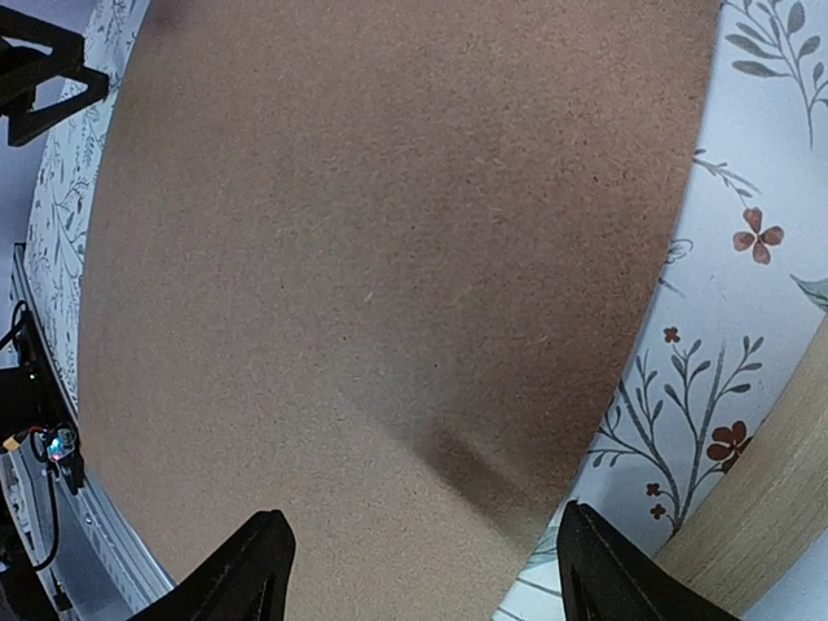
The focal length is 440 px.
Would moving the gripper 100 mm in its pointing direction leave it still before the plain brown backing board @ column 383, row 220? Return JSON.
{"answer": false}
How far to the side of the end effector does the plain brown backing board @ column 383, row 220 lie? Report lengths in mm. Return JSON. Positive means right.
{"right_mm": -11}
